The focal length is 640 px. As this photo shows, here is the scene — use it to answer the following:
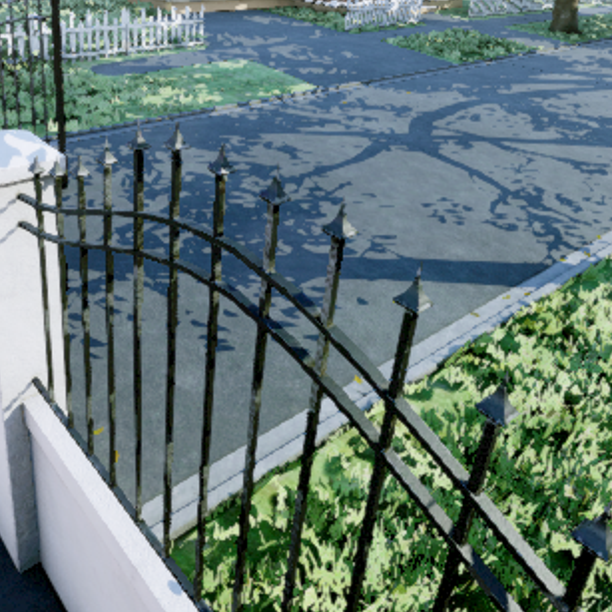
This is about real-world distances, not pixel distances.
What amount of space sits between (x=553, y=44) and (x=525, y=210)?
587 inches

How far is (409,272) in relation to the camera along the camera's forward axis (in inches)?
292

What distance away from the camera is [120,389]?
525 cm

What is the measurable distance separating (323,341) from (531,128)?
12425mm

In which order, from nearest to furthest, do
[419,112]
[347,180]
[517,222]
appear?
[517,222] < [347,180] < [419,112]

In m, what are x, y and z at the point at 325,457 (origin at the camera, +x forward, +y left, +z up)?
(5.06, -0.11, -1.05)

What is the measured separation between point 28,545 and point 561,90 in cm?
1549

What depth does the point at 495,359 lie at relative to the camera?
6.10 meters

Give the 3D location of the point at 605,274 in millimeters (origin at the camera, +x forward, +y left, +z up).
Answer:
(7934, -3369, 461)

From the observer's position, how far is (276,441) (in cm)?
509

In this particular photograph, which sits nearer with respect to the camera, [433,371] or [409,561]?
[409,561]

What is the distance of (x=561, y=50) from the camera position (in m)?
20.5

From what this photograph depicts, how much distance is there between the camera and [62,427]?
10.4 feet

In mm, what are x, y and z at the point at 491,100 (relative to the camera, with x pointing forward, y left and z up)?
(14202, -4064, 4618)

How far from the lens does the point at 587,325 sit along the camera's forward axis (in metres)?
6.88

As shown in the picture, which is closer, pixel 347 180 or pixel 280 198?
pixel 280 198

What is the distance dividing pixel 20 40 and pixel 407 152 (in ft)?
28.8

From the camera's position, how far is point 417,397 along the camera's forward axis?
5.75 m

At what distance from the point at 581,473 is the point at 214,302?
3888 millimetres

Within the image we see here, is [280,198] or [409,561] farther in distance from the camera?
[409,561]

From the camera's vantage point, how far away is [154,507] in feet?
14.6

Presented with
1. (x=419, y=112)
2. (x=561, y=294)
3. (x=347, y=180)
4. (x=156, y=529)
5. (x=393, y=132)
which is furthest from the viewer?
(x=419, y=112)

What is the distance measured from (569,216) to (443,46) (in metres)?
11.3
